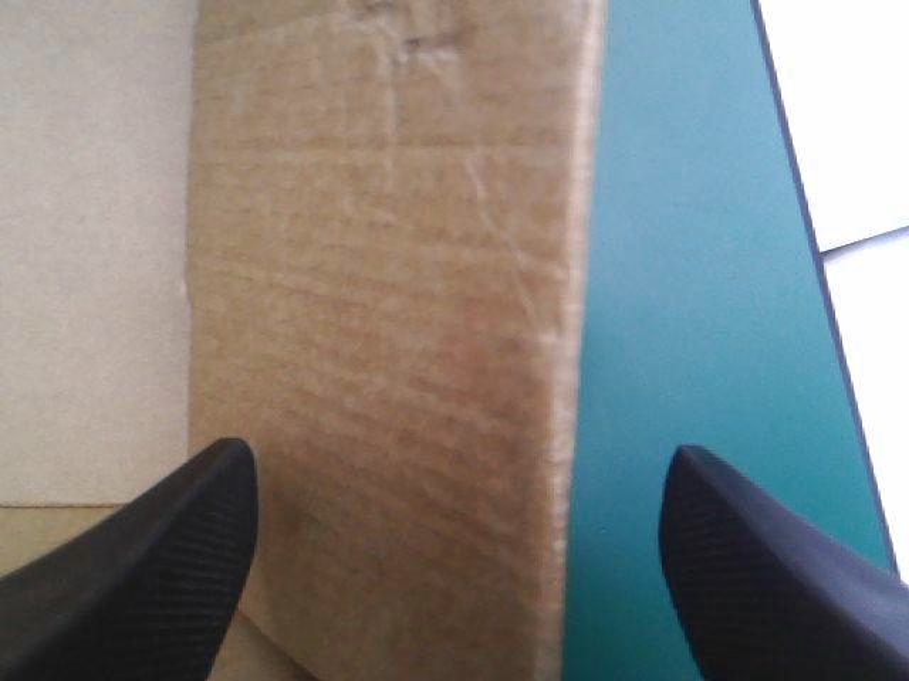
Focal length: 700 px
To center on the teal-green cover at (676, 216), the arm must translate right.
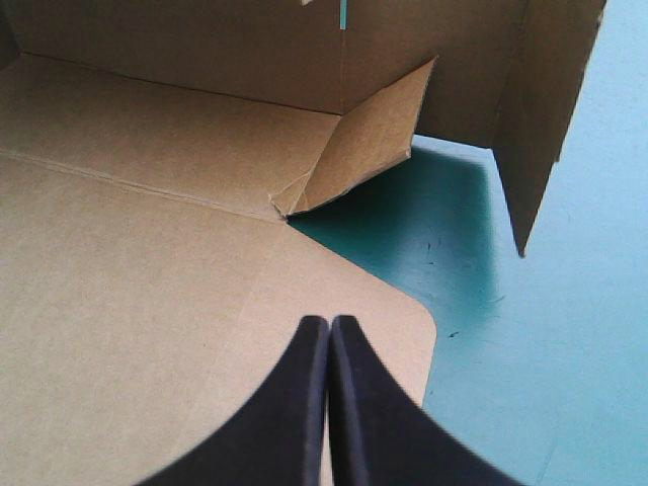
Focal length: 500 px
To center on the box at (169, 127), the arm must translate left.
